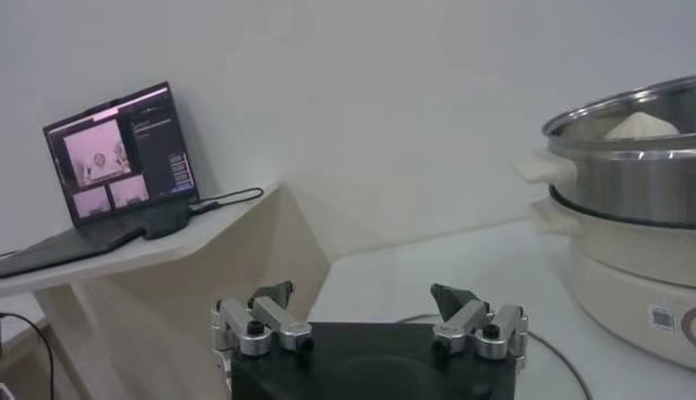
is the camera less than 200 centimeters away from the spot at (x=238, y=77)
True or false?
true

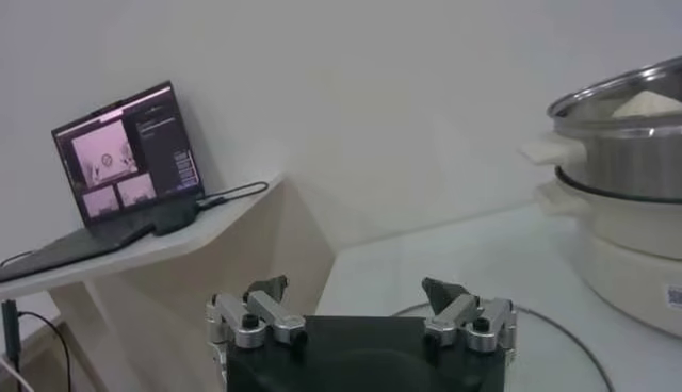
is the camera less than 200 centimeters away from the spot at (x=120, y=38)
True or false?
true

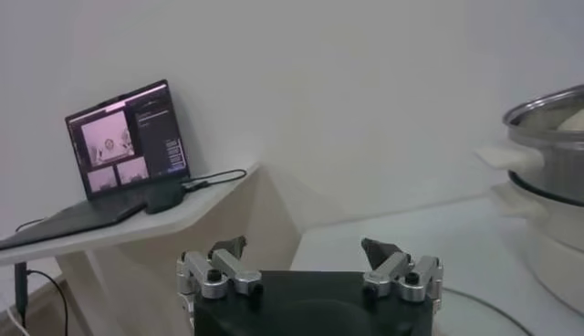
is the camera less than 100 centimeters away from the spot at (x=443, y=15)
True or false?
true

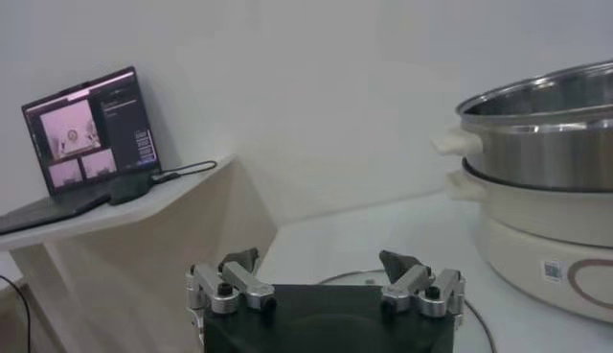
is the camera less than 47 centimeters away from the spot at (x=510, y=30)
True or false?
false

